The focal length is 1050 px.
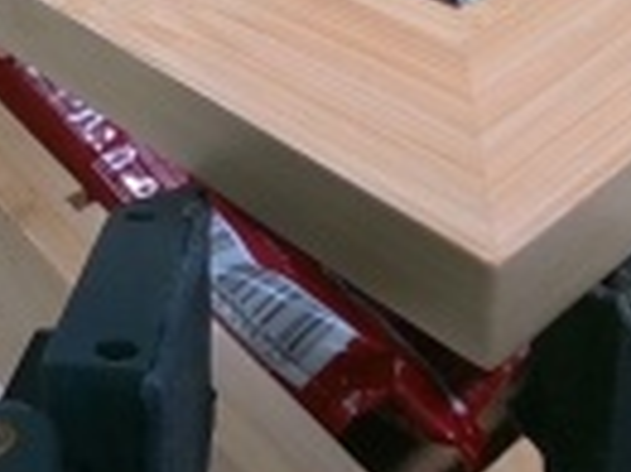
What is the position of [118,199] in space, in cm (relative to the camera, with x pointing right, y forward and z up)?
(-3.1, 16.4, 0.6)

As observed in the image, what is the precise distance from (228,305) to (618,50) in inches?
3.09

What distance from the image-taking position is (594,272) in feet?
0.289

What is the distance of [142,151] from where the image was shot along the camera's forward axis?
0.167 metres

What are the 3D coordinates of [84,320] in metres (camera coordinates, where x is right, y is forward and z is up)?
(-0.018, 0.079, -0.006)

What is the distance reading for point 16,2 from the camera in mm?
117

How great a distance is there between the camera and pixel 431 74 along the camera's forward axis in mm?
93

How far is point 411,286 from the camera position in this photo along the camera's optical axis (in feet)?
0.280

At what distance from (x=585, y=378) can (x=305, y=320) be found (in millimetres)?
68

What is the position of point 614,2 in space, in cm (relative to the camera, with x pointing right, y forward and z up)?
(2.8, 9.9, 2.2)

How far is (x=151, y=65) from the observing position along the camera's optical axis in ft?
0.317

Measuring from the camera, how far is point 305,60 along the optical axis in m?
0.095

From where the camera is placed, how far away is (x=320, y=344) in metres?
0.153

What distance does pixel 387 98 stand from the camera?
9.1 cm
